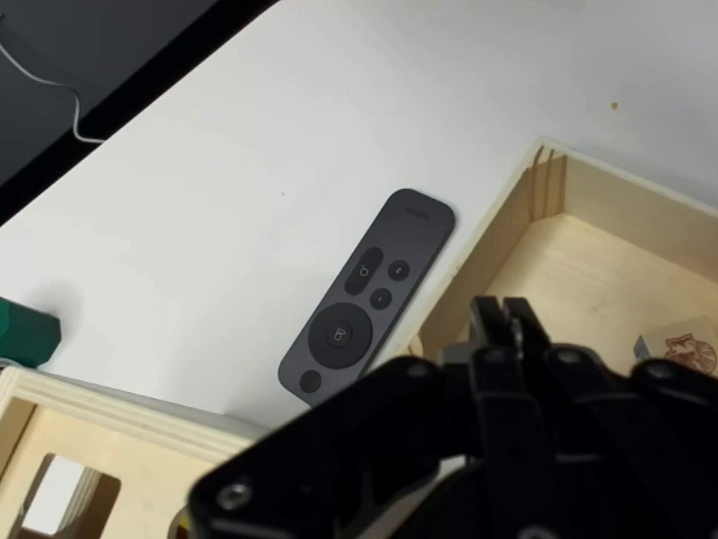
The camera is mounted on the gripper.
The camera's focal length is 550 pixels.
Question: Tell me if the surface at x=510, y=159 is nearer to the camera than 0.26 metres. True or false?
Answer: False.

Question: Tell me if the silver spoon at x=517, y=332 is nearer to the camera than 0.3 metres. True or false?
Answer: True.

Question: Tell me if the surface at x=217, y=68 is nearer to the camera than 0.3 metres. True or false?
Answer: False.

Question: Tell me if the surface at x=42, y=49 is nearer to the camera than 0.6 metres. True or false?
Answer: False.

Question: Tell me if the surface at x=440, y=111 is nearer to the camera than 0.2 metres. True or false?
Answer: False.

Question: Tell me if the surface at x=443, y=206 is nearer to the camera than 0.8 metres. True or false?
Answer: True.

